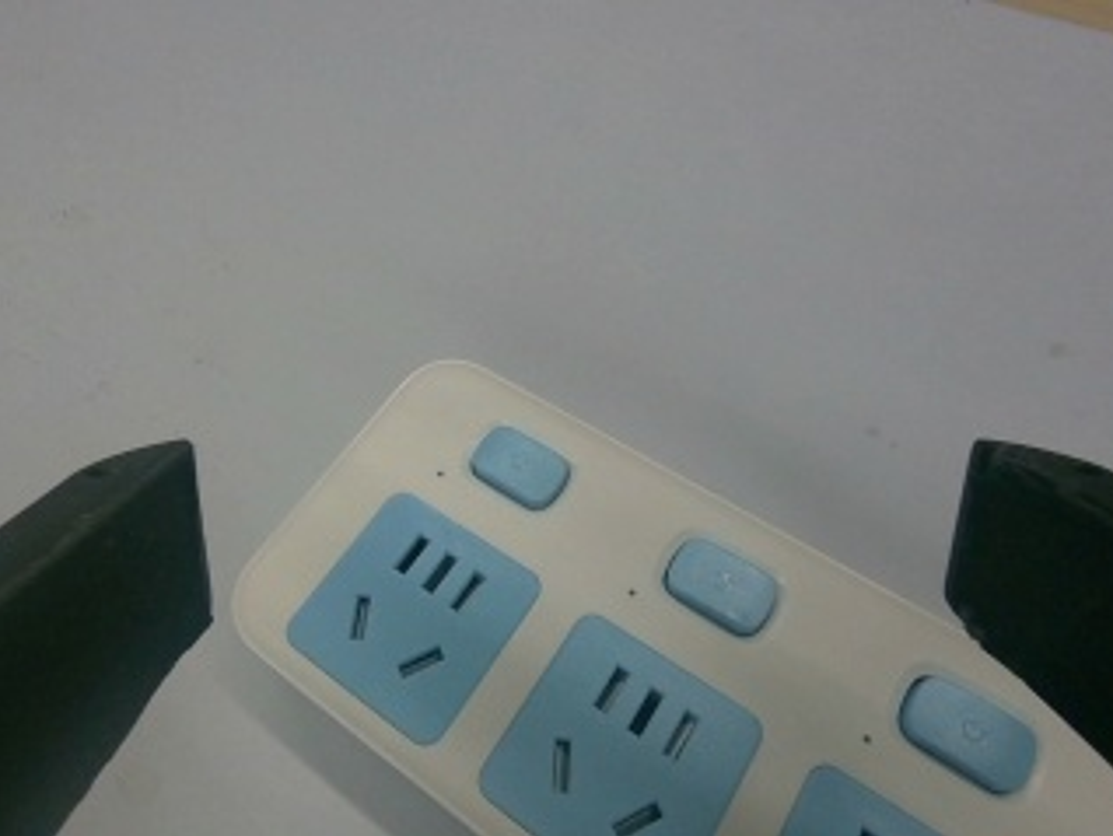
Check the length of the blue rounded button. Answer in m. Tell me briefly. The longest side of the blue rounded button is approximately 0.018 m.
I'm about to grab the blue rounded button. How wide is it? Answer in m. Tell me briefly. To fit around the blue rounded button, the fingers should spread 0.011 m.
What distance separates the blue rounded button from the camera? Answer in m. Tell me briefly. The distance between the lens and the blue rounded button is 0.143 m.
